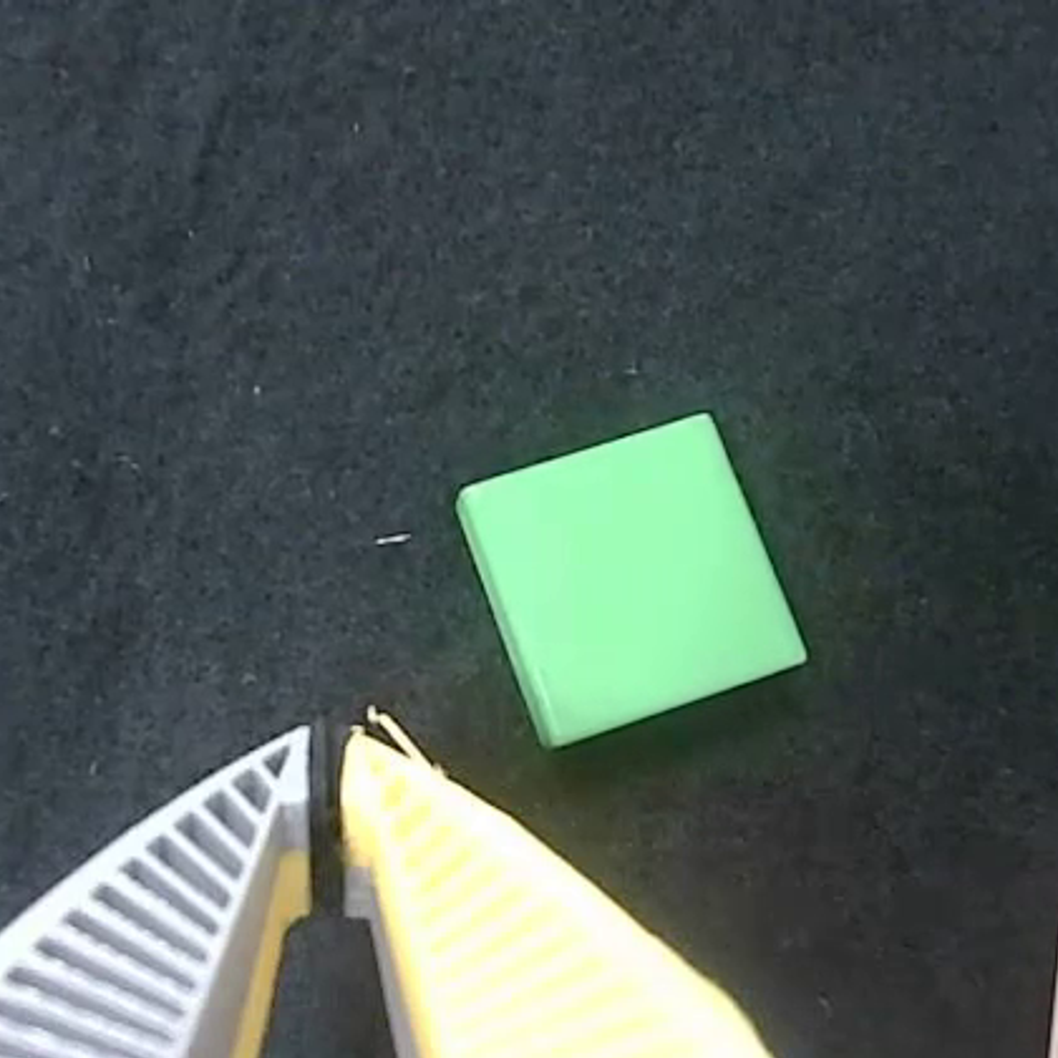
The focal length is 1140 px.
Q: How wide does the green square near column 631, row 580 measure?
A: 0.04 m
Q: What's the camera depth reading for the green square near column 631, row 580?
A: 0.14 m
